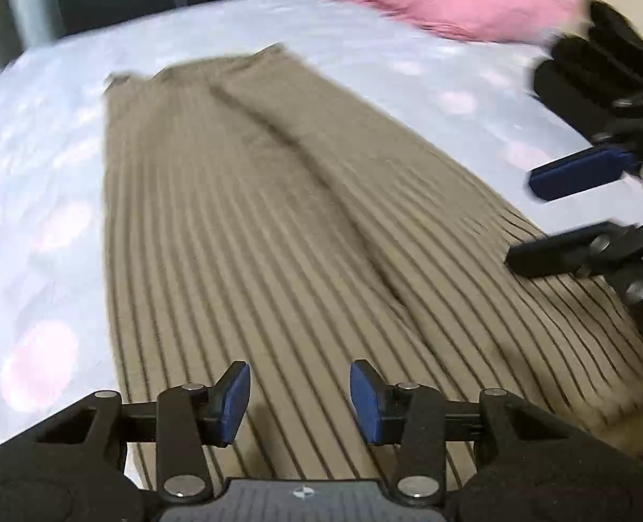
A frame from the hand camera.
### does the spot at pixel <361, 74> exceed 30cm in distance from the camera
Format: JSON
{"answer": true}

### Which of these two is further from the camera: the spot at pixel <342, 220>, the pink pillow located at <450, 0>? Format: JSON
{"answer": "pink pillow located at <450, 0>"}

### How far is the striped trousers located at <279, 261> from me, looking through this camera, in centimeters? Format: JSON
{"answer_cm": 26.2}

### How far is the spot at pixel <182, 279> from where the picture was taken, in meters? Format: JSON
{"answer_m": 0.252}

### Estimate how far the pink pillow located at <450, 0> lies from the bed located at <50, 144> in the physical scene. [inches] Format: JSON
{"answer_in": 33.4}

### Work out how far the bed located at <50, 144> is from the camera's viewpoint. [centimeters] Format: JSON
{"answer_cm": 45.8}

